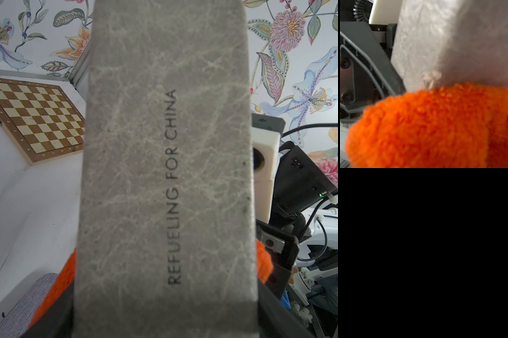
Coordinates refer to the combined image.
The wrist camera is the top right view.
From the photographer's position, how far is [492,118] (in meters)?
0.060

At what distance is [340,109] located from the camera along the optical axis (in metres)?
0.121

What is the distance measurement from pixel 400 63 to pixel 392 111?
29 mm

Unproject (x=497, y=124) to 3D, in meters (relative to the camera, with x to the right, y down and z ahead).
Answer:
(0.026, 0.013, 0.060)

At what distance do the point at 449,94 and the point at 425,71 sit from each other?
0.038 feet

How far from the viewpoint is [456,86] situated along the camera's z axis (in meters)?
0.061

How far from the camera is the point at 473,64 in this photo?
0.192 ft

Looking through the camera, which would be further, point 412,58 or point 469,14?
point 412,58

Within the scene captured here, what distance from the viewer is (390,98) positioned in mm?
64

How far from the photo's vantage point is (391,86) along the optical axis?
0.081 m

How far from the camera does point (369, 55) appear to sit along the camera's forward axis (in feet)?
0.307

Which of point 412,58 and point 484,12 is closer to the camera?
point 484,12

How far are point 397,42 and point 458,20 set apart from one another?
4.0 centimetres

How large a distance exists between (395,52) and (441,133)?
4.7 centimetres

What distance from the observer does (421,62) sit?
0.063 metres

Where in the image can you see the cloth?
[466, 145]

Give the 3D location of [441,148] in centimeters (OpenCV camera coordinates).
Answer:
(0.6, 1.9, 5.5)
